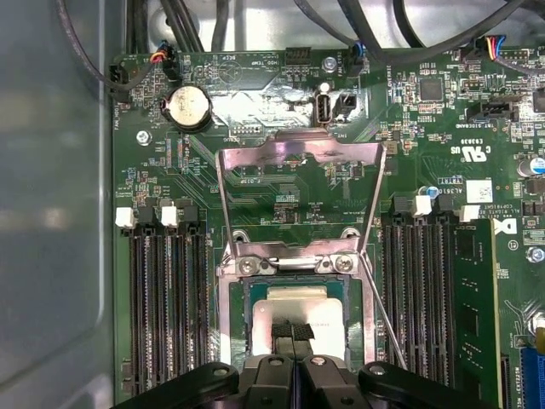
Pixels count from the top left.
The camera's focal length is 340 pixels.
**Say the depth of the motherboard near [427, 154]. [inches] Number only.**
6.7

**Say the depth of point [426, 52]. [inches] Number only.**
6.5

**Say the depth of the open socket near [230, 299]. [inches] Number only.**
6.5

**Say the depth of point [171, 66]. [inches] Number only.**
6.3

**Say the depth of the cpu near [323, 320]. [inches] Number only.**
6.3

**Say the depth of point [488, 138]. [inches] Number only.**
6.7

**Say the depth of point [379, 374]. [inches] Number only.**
4.0

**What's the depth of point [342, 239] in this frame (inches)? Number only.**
6.5

